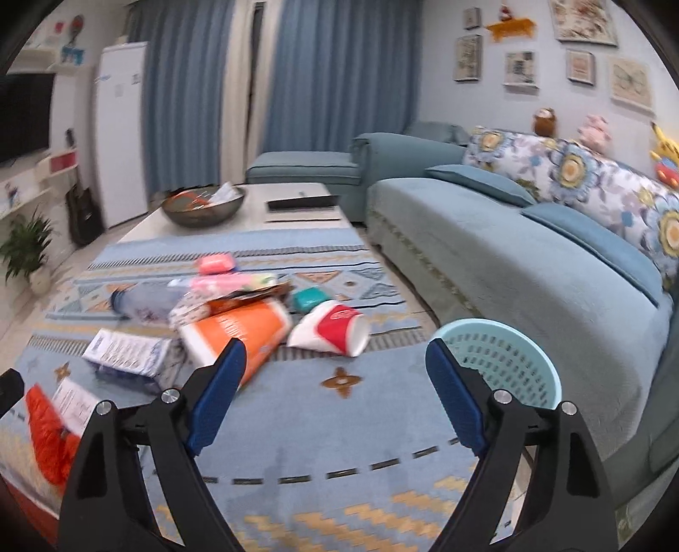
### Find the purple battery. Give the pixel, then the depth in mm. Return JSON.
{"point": null, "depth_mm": null}

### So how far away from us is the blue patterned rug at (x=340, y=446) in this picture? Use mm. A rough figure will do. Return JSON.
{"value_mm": 204}

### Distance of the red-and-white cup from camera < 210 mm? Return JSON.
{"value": false}

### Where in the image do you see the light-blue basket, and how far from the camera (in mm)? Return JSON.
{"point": [501, 365], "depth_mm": 456}

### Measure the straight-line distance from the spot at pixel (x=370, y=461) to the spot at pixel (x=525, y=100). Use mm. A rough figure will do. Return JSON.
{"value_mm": 1955}

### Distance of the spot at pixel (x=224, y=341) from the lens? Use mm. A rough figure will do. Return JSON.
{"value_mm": 248}

